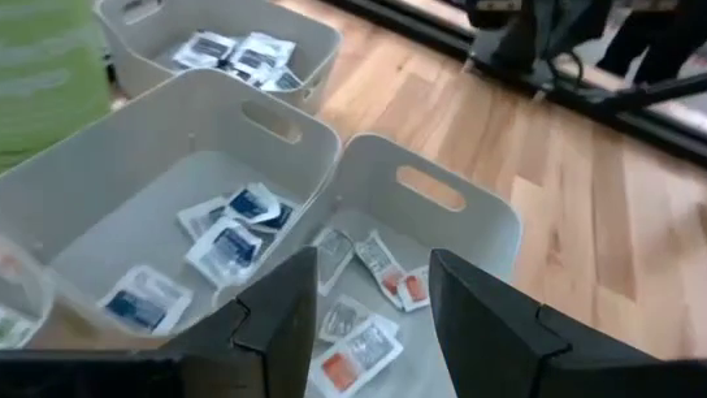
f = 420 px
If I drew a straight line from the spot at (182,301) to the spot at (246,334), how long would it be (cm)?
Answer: 24.0 cm.
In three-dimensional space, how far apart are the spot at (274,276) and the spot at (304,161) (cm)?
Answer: 26.1 cm.
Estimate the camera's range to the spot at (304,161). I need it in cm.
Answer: 34.2 cm.
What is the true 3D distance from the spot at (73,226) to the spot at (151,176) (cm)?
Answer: 7.0 cm.
